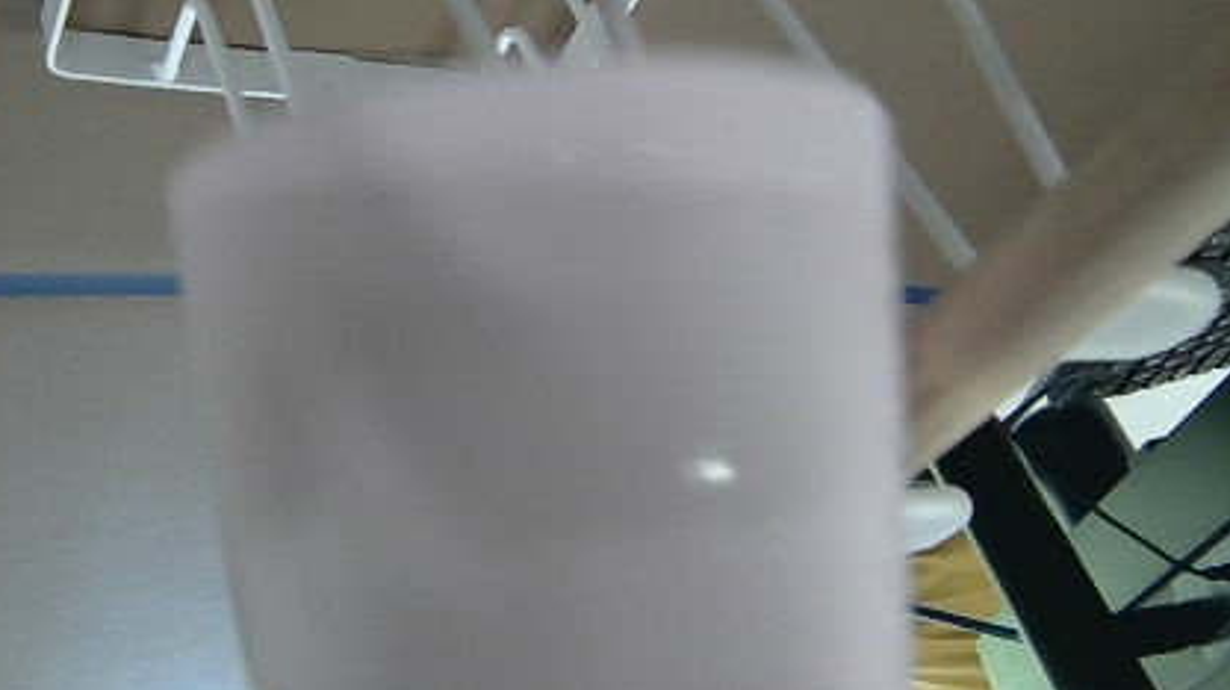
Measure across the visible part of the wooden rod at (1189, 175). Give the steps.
True size ~ 1.3 cm
Opposite edges: (1132, 116), (1228, 216)
Size in the image = sqrt((1228 - 1132)**2 + (216 - 116)**2) = 139 px
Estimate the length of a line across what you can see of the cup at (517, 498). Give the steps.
True size ~ 5.3 cm
Opposite edges: (222, 509), (900, 484)
Size in the image = sqrt((900 - 222)**2 + (509 - 484)**2) = 678 px
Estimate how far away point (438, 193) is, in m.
0.091
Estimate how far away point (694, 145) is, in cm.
9.5
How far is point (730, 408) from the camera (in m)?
0.093
